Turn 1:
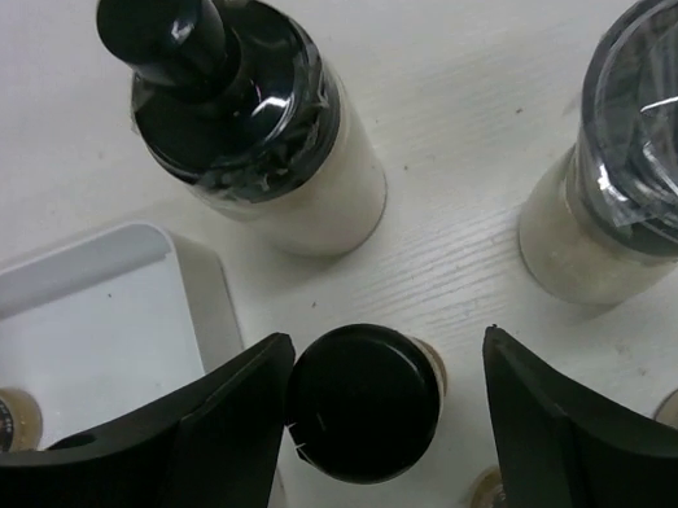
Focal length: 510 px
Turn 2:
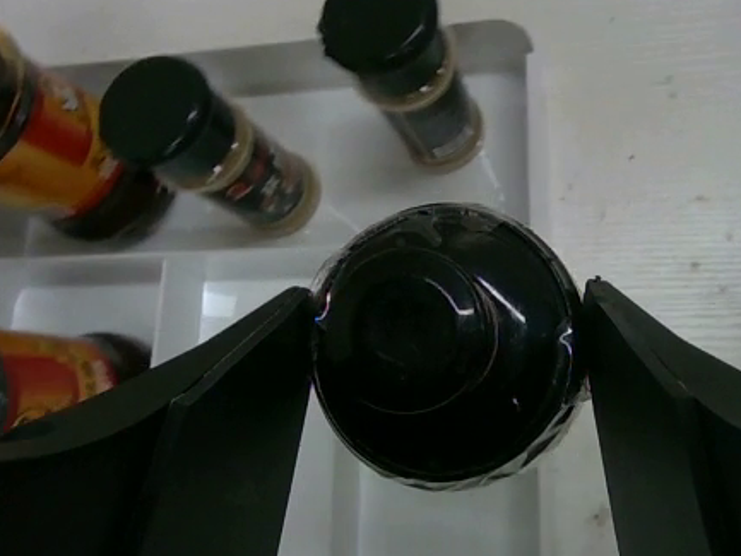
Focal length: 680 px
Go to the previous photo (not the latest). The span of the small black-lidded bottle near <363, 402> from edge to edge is 0.039 m.
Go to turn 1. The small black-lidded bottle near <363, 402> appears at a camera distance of 0.129 m.
